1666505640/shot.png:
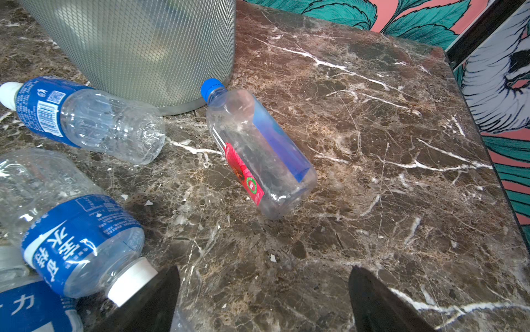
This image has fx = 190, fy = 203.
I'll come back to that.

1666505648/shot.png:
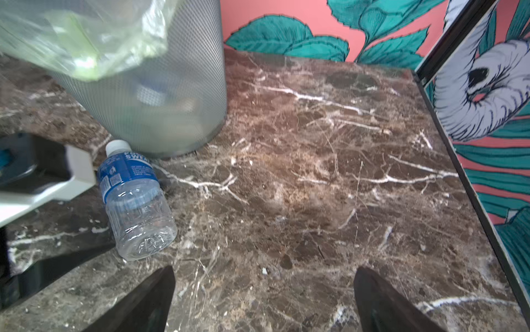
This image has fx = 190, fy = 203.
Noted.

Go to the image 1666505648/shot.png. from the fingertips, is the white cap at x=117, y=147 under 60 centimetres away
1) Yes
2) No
1
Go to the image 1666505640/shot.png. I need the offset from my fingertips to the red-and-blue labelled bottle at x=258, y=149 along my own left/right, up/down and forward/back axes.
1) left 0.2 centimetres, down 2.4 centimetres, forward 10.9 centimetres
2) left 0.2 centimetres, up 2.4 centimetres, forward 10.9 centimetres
2
